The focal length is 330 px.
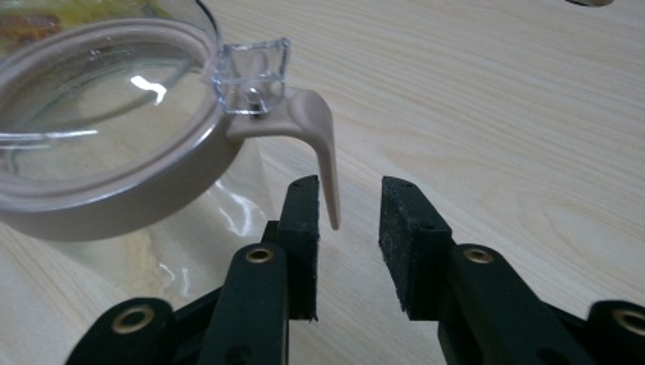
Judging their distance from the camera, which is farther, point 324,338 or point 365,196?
point 365,196

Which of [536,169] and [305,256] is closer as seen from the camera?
[305,256]

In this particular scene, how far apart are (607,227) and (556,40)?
173 millimetres

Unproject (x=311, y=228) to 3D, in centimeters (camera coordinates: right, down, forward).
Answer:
(-0.2, 1.1, 7.5)

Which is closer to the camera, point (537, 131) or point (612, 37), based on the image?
point (537, 131)

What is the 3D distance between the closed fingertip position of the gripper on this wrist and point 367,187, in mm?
76

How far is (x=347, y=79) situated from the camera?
9.50 inches

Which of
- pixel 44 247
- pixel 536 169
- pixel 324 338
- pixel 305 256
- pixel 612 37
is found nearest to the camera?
pixel 305 256

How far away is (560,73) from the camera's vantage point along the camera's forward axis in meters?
0.240

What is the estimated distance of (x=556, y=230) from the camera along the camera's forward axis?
16.8 cm

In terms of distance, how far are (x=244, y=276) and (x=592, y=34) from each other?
1.118ft

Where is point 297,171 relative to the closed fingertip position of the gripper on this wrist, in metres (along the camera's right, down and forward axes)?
(-0.023, -0.013, 0.082)

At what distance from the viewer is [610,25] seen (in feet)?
0.901

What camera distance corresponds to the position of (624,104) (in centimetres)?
22.0

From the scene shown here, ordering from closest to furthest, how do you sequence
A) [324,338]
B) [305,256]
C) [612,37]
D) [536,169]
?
[305,256] < [324,338] < [536,169] < [612,37]

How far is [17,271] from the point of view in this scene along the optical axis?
0.534 feet

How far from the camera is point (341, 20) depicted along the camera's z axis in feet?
0.948

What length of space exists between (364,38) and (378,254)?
0.619ft

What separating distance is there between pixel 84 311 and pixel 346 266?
122 mm

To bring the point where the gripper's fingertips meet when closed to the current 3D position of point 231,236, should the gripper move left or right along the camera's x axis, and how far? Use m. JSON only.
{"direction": "left", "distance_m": 0.055}

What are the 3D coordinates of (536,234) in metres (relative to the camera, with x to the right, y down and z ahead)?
(0.109, 0.027, 0.167)

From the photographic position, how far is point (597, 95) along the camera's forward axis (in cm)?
22.6

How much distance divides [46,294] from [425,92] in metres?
0.246

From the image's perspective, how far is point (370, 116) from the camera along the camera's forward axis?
0.219 meters

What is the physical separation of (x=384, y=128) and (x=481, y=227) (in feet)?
0.273

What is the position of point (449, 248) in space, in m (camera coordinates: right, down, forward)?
(0.029, 0.015, 0.074)

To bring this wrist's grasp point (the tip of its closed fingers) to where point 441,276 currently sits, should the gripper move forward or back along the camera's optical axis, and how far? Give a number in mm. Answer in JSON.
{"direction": "back", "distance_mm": 37}
